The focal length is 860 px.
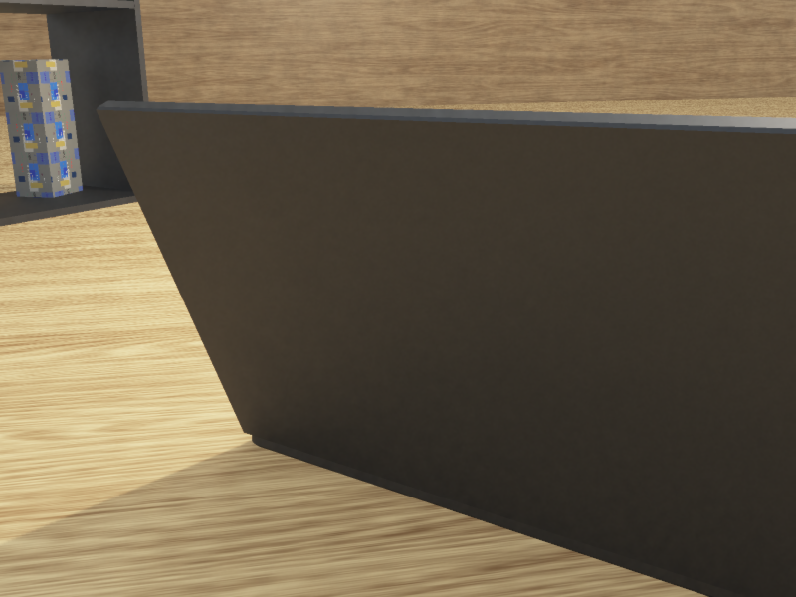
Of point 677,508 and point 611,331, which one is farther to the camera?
point 677,508

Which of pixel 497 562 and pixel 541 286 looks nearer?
pixel 541 286

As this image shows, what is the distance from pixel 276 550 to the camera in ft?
1.241

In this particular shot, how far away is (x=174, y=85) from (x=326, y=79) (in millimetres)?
638

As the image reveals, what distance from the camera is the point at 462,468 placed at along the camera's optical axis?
0.383 m

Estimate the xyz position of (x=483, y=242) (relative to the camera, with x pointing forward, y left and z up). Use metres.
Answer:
(0.295, -0.029, 0.019)

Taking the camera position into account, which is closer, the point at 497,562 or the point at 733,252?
the point at 733,252

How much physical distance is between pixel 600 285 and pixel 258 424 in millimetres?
246

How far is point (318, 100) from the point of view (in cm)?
371.2

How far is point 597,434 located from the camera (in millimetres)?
321

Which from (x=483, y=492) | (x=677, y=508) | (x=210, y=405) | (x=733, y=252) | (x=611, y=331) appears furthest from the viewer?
(x=210, y=405)

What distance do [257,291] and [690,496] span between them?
20.1 cm

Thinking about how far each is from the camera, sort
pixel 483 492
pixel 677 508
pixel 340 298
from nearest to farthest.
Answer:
pixel 677 508
pixel 340 298
pixel 483 492

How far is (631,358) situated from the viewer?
0.950 feet

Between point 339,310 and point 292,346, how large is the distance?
4.8 centimetres

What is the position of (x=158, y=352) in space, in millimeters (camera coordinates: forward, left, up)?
(637, 178, -40)

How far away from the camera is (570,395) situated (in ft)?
1.038

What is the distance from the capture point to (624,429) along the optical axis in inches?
12.26

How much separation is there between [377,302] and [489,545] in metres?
0.122

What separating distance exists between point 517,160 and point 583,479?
141 mm

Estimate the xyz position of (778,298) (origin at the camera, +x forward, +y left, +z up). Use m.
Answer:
(0.245, -0.109, 0.000)

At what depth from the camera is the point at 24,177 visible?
1.310 m

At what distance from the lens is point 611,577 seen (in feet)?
1.164
